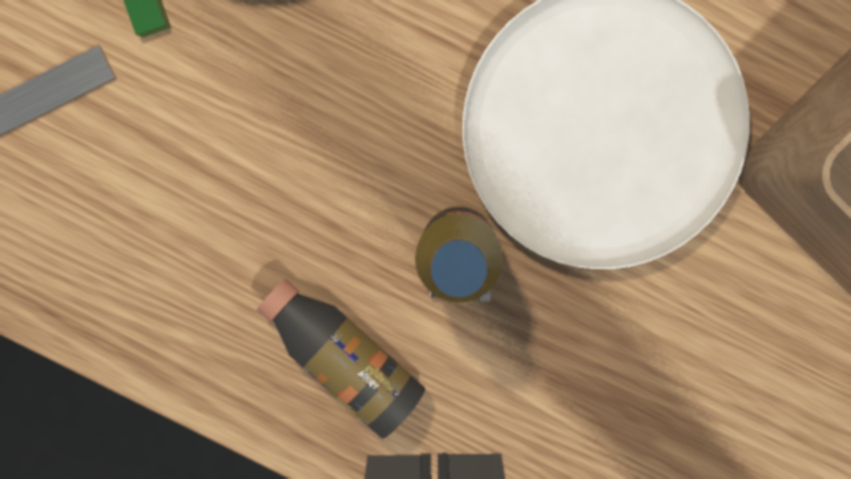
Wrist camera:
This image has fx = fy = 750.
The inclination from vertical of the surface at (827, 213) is 0°.
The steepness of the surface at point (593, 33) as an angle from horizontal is 0°.
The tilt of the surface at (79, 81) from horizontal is 0°.
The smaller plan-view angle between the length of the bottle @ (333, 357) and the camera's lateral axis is 42°.
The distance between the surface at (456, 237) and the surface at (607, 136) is 17.0 cm.
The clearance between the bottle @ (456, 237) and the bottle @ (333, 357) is 6.5 cm.
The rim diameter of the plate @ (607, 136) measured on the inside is 19.3 cm.
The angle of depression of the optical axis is 84°.
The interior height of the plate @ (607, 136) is 1.6 cm.
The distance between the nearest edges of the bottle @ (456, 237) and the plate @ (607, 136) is 0.5 cm.
